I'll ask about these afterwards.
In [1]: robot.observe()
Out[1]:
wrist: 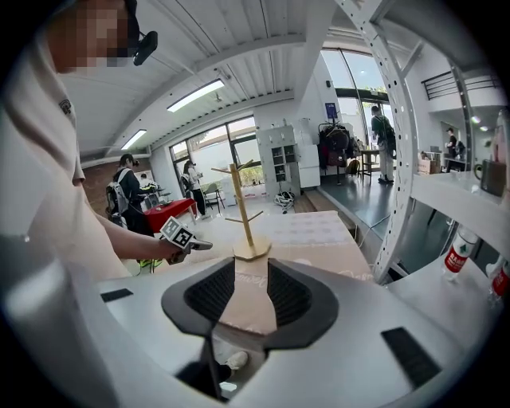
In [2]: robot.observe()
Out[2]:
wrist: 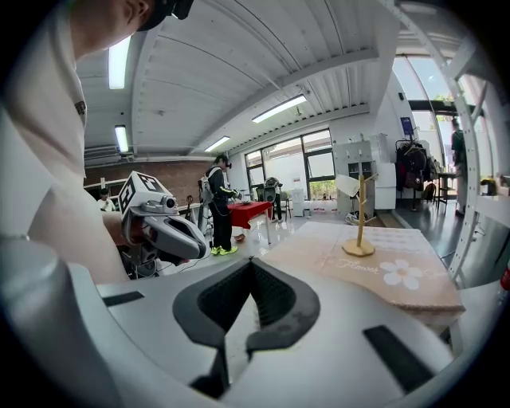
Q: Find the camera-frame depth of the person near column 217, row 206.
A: 5.7 feet
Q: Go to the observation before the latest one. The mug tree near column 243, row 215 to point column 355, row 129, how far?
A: 13.8 feet
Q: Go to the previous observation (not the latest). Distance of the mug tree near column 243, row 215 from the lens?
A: 1.4 feet
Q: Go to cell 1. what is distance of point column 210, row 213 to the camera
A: 10.9 feet
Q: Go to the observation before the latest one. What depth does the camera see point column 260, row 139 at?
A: 9.3 feet
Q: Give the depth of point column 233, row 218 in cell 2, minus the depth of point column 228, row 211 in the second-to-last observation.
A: -4.4 feet
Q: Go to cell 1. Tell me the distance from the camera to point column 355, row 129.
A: 8.4 feet
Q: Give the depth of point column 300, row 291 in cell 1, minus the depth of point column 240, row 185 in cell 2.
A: -17.1 feet
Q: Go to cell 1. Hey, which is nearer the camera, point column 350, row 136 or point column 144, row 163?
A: point column 350, row 136
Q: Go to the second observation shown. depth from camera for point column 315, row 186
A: 11.7 feet
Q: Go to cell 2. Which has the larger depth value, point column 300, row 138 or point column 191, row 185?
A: point column 191, row 185
